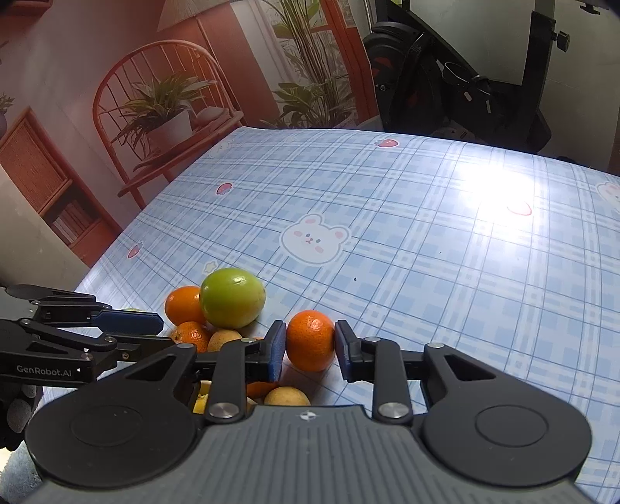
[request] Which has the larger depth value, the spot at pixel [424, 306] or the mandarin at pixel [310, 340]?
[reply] spot at pixel [424, 306]
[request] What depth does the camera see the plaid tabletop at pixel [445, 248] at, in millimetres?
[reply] 207
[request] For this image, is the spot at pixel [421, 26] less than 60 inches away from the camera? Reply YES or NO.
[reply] YES.
